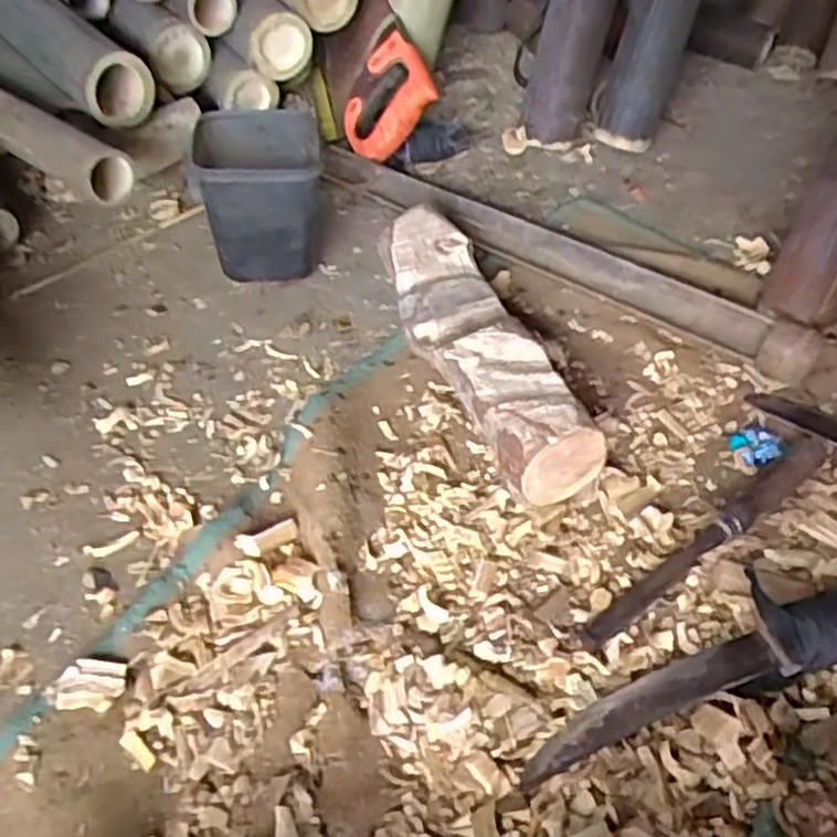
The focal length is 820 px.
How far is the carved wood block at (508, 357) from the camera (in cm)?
68.2
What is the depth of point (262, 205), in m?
0.718
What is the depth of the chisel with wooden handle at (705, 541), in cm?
57.3
